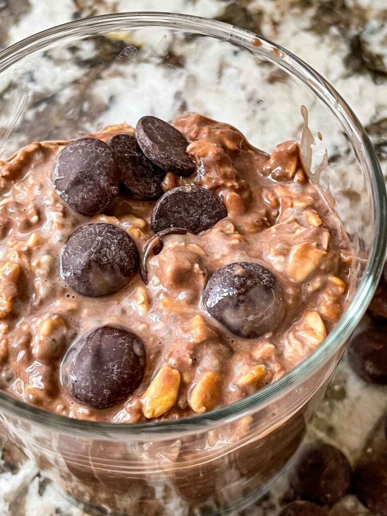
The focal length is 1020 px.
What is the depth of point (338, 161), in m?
0.212
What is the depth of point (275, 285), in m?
0.183
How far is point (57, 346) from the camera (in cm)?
18.1
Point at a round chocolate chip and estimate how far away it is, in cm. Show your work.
Pixel: (104, 367)
Edge pixels: (71, 393), (138, 338)
Size in the image = sqrt((138 - 71)^2 + (393 - 338)^2) = 87 px
Physical size ≈ 1.5 cm
Distance from the camera = focal length * physical size / size in the image = 1020 * 1.5 / 87 = 17.6 cm
